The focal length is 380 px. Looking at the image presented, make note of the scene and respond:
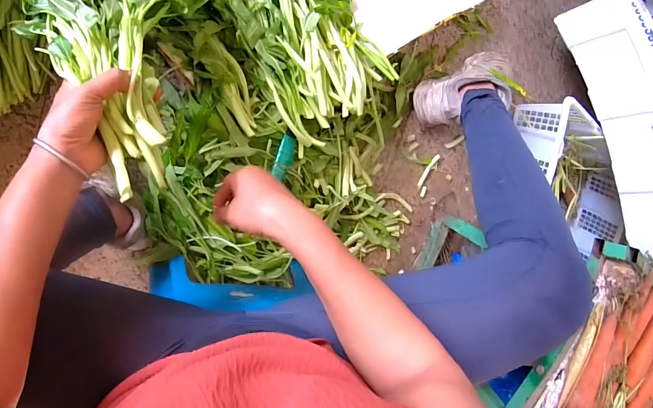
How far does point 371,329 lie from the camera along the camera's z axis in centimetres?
32.5

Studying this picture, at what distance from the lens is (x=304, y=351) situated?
0.913 ft

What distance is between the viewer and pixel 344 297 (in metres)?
0.332

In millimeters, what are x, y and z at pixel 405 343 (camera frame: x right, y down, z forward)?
(74, 120, 315)

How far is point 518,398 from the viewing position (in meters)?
0.422

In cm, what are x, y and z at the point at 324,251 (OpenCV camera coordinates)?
(-0.2, 4.2, 34.0)

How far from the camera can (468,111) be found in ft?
1.916

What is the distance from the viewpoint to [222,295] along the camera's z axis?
0.479 m

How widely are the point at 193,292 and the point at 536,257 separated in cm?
43.3

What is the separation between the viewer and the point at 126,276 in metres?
0.564

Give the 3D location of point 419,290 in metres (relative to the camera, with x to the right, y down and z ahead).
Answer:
(0.100, 0.085, 0.378)

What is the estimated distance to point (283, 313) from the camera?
40.0cm

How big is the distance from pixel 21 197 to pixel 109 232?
9.73 inches

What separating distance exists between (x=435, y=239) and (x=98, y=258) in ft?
2.062

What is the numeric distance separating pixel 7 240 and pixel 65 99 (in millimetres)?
126

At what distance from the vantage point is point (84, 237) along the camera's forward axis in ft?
1.277

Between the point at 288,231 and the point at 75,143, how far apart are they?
20.3 centimetres
